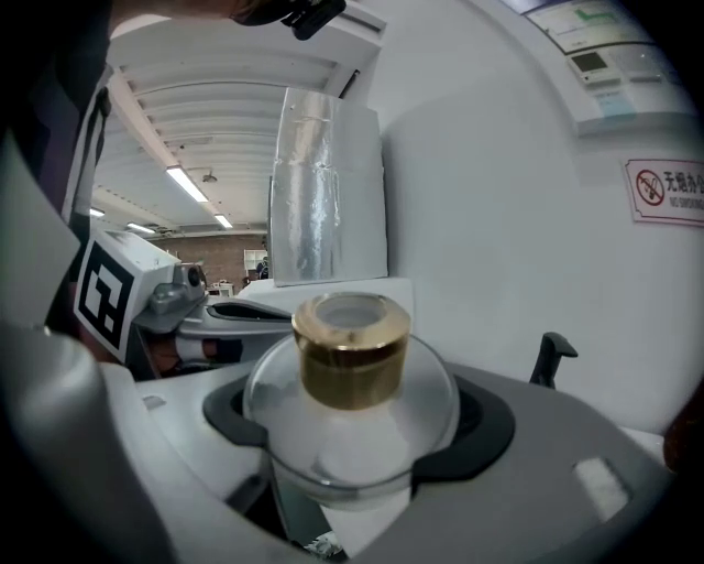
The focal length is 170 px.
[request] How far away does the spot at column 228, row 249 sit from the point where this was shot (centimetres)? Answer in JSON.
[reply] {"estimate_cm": 415.7}
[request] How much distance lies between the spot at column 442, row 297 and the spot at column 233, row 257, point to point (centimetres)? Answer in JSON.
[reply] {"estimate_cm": 542.7}
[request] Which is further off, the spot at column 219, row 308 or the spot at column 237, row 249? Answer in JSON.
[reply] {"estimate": "spot at column 237, row 249"}
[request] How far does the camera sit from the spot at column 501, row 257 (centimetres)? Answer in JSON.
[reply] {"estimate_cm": 28.7}
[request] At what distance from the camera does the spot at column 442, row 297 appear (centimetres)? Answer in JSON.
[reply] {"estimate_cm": 42.4}
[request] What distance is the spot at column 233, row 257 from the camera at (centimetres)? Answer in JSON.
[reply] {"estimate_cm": 424.6}
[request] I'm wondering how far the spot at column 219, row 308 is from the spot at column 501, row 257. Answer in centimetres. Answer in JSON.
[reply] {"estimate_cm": 47.0}
